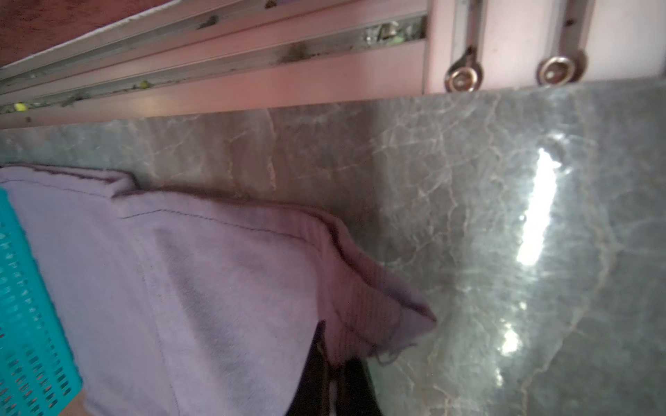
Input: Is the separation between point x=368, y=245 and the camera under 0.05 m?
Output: No
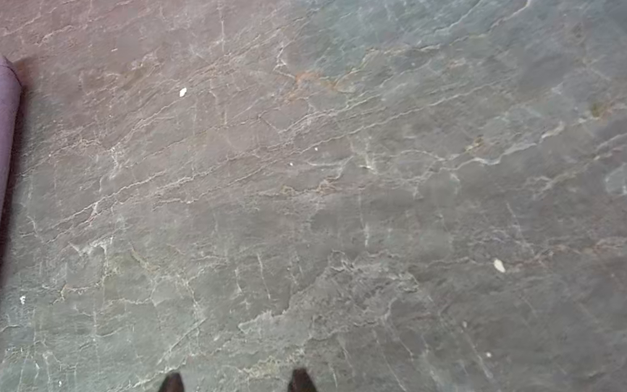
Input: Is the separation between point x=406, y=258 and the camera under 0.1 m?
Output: No
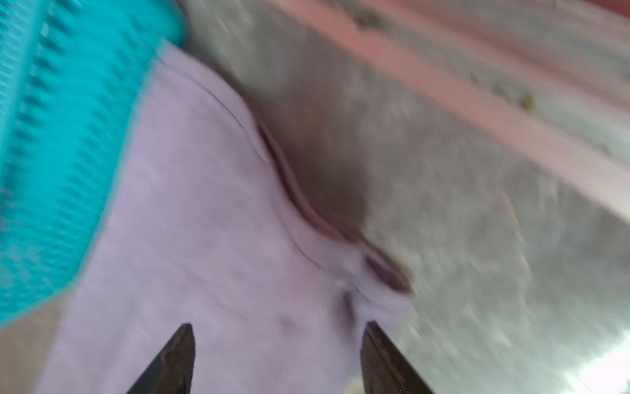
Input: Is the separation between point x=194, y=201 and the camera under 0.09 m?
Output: No
